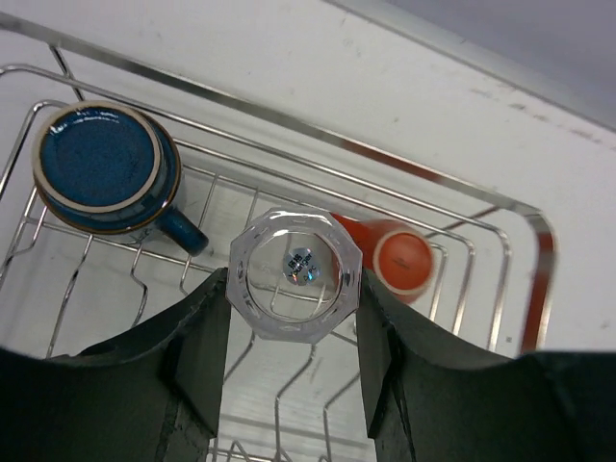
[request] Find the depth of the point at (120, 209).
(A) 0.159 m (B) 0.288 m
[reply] A
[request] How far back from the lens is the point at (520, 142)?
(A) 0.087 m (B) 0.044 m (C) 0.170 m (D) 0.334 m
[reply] D
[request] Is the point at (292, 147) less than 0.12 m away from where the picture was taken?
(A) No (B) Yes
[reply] A
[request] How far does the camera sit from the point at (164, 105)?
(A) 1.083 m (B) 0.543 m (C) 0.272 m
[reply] C
